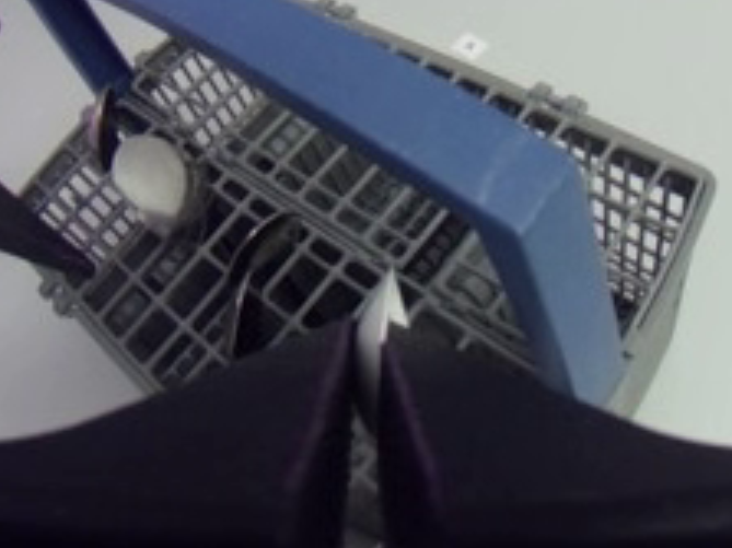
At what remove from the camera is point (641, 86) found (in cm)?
36.0

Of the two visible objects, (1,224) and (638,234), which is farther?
(638,234)

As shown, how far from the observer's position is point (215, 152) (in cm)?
25.2

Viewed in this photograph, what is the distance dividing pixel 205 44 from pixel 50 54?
1.533ft

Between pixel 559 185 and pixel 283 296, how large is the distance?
124mm

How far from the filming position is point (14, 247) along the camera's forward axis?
164 millimetres

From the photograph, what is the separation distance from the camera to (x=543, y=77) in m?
0.38

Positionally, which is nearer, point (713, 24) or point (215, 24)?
point (215, 24)

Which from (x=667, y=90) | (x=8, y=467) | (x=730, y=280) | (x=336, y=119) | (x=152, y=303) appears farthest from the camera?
(x=667, y=90)

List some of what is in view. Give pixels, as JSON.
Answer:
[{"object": "utensil", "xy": [388, 293]}]

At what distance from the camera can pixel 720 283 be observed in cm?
30.1

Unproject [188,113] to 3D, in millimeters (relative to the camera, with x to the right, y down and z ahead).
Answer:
(-67, -59, 270)

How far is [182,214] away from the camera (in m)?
0.23

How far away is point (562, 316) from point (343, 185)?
0.12 metres

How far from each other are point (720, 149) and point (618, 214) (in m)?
0.17

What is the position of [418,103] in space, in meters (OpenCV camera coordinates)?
(0.009, -0.027, 0.118)

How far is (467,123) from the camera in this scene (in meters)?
0.12

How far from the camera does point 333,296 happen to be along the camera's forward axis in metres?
0.22
